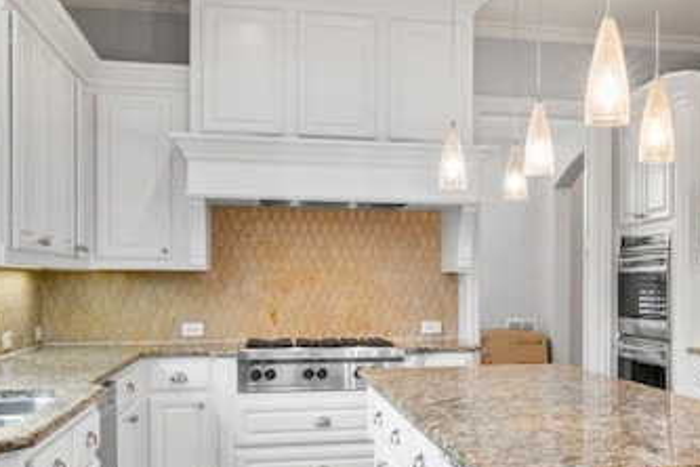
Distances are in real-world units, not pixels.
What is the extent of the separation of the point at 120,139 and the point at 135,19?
76 centimetres

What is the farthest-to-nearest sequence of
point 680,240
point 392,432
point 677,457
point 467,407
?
point 680,240 → point 392,432 → point 467,407 → point 677,457

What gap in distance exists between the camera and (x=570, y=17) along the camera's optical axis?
4.87 metres

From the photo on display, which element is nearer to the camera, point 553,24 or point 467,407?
point 467,407

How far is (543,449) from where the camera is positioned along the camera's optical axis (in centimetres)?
176

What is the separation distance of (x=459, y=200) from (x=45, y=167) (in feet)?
6.78

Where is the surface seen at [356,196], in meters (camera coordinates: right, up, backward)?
(0.04, 0.19, -4.61)

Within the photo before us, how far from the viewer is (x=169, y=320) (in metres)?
4.95

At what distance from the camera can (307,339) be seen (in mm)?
4863

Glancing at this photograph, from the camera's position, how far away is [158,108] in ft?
15.4

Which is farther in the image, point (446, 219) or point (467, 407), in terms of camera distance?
point (446, 219)

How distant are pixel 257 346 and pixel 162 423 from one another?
24.0 inches

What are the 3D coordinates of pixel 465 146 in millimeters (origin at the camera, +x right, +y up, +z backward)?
(626, 468, -4601)

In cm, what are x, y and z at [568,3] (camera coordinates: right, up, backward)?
(119, 125, -464)

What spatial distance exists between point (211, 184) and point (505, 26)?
6.43 ft

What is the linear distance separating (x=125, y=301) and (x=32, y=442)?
2836 mm

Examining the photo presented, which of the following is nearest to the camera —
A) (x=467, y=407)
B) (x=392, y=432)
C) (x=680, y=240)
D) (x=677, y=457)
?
(x=677, y=457)

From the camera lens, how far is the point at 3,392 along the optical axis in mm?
2951

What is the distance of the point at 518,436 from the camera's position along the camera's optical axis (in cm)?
189

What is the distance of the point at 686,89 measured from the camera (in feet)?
14.7

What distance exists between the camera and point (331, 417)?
445 cm

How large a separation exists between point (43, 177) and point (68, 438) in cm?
141

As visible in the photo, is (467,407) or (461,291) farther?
(461,291)
